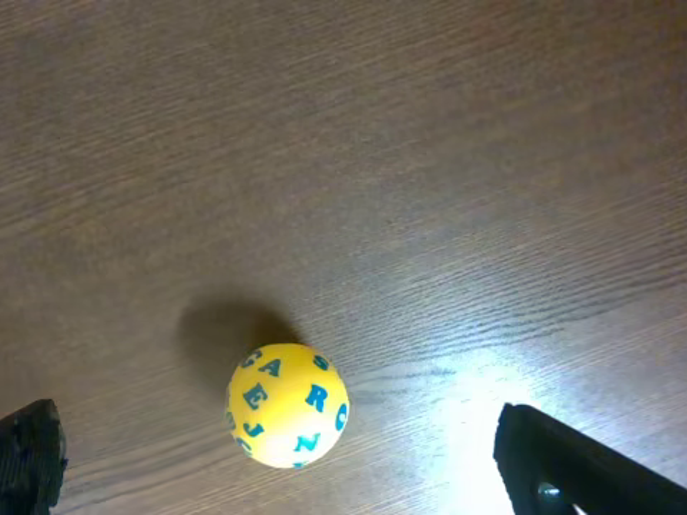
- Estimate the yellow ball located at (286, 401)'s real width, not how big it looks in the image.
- ~6.2 cm
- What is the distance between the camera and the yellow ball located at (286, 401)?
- ~22.7 cm
